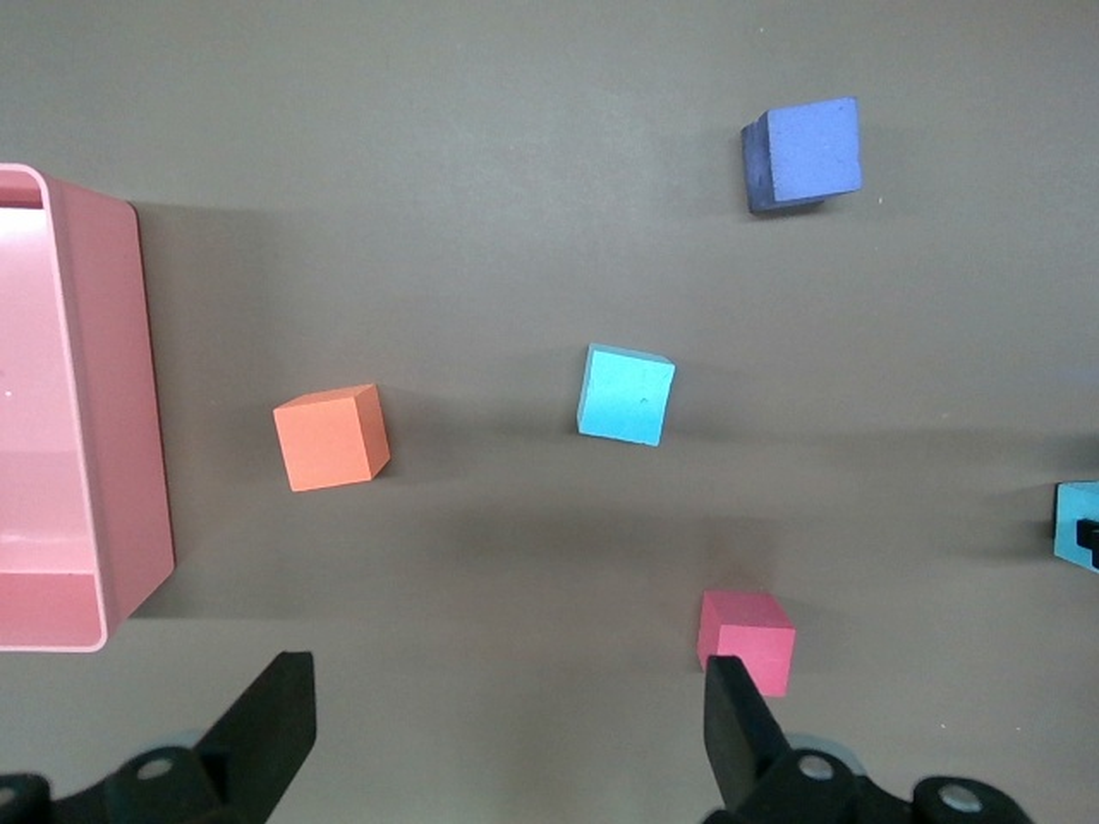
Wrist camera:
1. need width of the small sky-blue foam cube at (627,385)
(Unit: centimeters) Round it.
Looks like 6 cm.
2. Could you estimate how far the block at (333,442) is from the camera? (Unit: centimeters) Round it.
Depth: 47 cm.
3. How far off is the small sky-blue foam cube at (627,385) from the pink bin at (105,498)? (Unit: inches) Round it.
Approximately 14 in.
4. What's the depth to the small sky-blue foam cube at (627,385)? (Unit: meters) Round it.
0.47 m.
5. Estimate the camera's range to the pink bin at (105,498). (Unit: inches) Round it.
Around 18 in.
